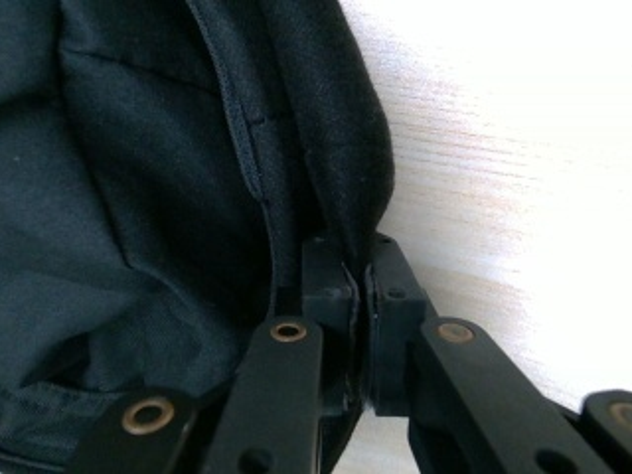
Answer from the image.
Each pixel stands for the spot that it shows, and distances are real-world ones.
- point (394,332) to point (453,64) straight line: 3.4 inches.
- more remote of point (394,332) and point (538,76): Point (538,76).
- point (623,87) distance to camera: 4.6 inches.
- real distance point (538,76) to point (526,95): 0.2 inches.
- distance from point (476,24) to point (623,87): 1.7 inches.
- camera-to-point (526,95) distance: 4.9 inches.
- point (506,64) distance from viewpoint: 4.8 inches.
